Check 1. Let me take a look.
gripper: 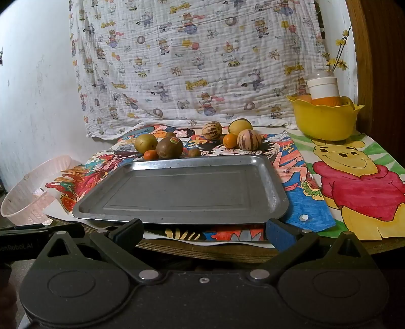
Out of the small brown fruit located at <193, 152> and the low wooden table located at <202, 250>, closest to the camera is the low wooden table.
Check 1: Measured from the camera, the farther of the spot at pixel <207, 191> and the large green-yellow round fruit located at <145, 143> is the large green-yellow round fruit located at <145, 143>.
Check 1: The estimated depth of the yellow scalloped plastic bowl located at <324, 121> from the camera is 36.2 centimetres.
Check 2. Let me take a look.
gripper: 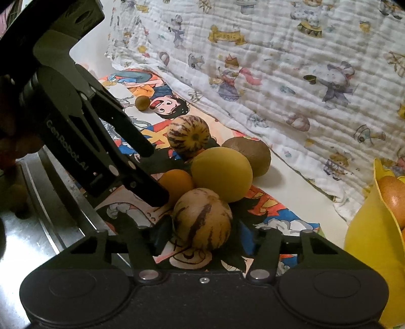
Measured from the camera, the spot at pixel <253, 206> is 20.3 centimetres away.
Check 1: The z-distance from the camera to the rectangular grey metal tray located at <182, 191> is 29.1 centimetres.
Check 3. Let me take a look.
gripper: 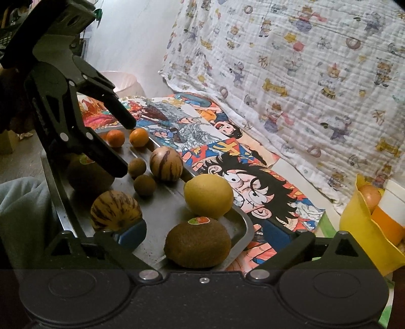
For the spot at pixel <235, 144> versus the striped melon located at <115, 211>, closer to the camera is the striped melon located at <115, 211>.
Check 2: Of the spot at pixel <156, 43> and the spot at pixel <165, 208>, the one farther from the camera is the spot at pixel <156, 43>.
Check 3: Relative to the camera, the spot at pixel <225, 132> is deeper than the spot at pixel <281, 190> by 14.2 centimetres.
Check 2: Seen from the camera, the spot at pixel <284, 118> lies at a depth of 25.9 centimetres.
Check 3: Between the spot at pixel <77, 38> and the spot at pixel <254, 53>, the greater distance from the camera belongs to the spot at pixel <77, 38>.
